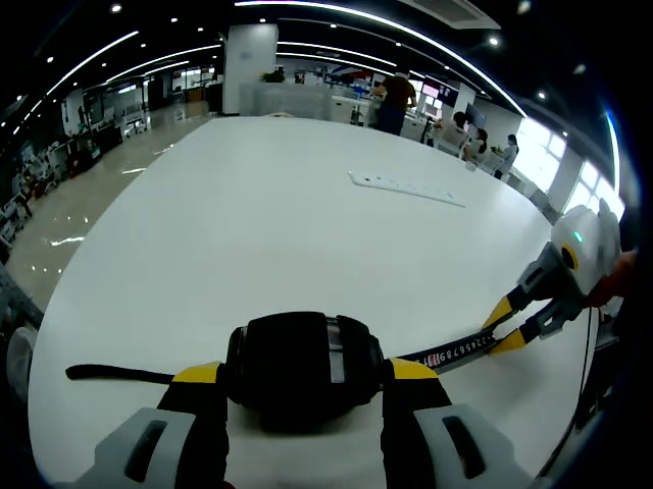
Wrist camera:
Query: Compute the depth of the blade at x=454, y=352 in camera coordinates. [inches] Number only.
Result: 6.2
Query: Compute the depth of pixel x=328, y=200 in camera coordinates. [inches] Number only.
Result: 12.4
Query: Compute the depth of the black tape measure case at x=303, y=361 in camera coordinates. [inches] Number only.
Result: 3.0
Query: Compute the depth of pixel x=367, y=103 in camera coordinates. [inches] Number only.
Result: 115.2
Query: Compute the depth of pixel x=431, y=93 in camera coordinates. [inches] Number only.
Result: 103.2
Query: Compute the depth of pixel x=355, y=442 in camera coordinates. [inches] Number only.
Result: 4.5
